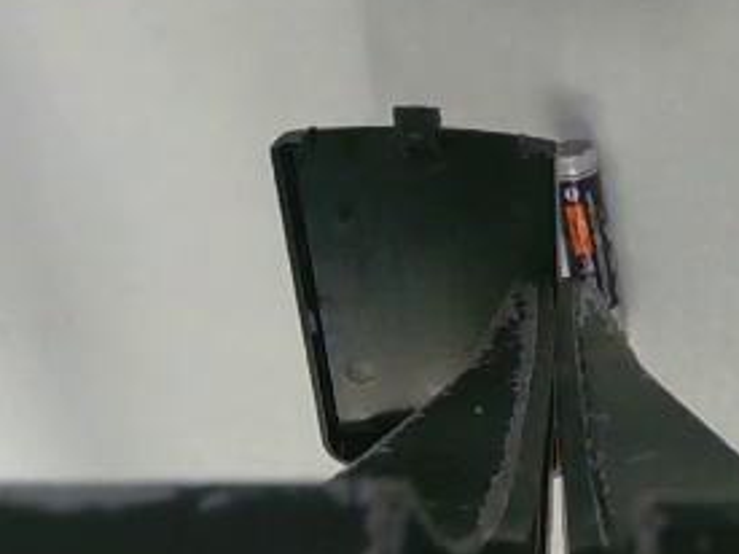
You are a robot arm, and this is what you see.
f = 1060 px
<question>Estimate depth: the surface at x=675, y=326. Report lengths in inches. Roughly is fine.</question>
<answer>That's 8 in.</answer>
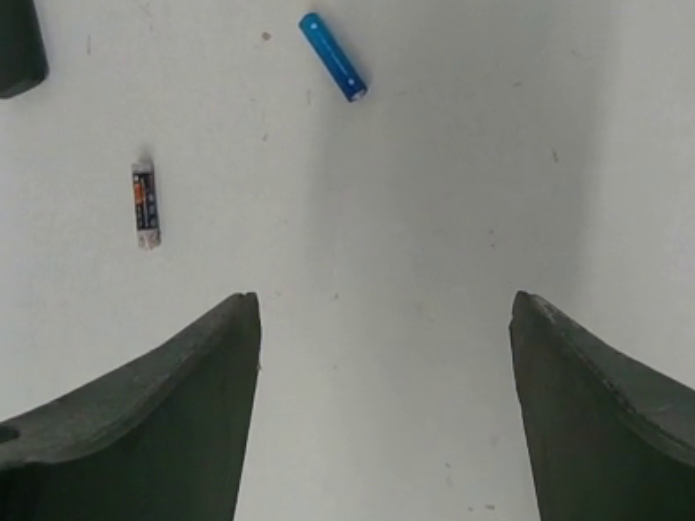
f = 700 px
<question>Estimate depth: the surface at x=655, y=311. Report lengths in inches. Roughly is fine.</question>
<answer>That's 11 in.</answer>
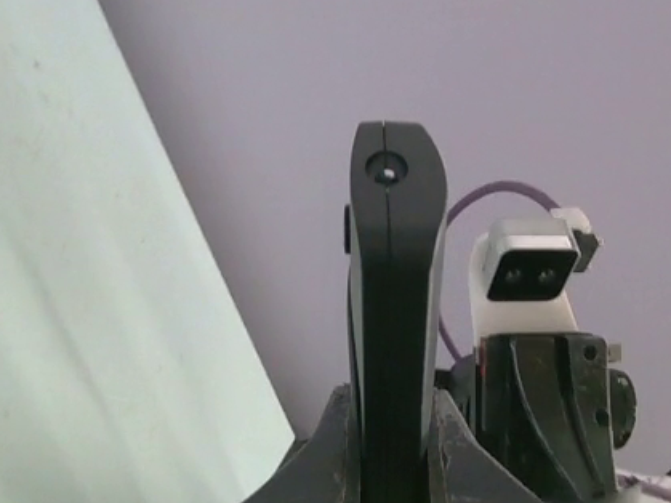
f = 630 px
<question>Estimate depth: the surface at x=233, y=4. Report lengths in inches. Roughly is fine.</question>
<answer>That's 31 in.</answer>
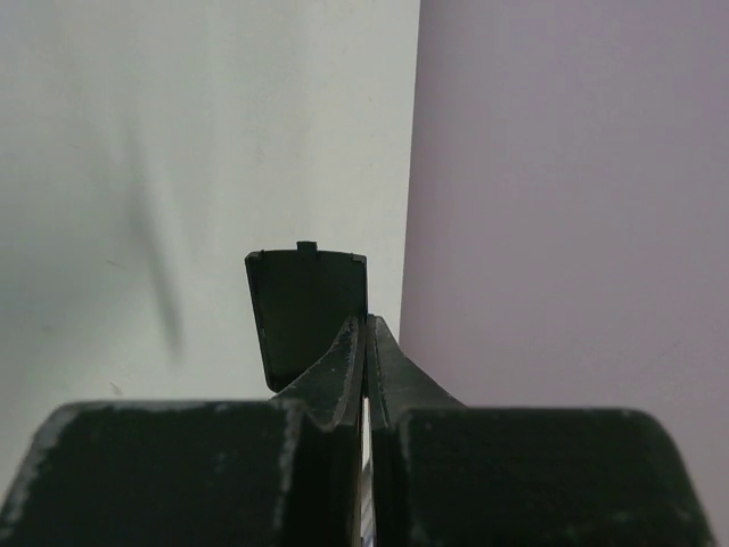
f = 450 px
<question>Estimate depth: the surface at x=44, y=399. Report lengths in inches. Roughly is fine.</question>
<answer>That's 5 in.</answer>
